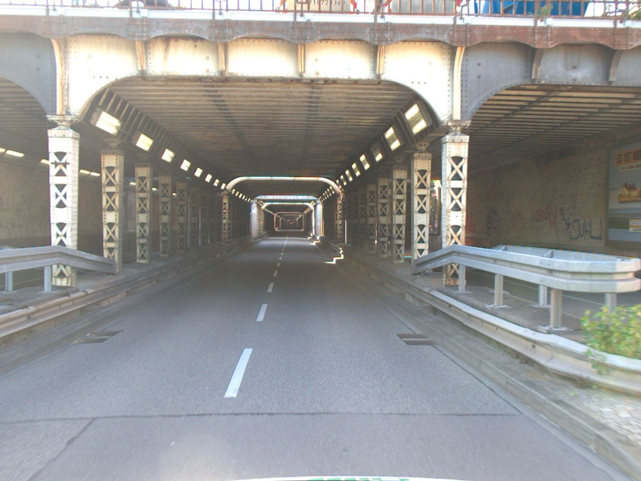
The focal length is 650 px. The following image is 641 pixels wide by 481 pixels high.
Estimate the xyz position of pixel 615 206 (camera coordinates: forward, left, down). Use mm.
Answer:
(18555, -8486, -929)

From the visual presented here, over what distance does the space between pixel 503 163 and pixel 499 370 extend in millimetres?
22513

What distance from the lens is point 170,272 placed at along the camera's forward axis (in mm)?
20687

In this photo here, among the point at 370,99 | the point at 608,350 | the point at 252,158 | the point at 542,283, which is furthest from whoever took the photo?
the point at 252,158

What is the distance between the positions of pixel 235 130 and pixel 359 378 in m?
14.0

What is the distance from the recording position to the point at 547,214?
2395 centimetres

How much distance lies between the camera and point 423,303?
1398cm

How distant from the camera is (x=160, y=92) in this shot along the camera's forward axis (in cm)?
1447

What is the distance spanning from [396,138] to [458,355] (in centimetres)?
957

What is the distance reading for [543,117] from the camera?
677 inches

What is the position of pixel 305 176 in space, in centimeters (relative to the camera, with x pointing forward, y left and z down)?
(4038, 93, -377)

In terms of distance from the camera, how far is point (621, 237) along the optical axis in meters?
18.2

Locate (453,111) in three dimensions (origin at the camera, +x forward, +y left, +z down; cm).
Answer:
(1309, -269, -249)

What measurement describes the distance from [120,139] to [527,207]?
16.5 m

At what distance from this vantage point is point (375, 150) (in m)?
22.5

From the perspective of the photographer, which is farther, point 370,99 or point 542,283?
point 370,99

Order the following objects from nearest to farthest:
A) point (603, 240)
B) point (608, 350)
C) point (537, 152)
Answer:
point (608, 350)
point (603, 240)
point (537, 152)

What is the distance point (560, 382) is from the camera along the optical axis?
659cm

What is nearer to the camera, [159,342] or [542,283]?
[542,283]

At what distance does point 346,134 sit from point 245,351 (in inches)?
518

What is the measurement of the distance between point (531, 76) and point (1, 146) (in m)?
18.1

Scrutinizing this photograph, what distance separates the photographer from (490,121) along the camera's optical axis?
59.6 feet

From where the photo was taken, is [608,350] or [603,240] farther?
[603,240]
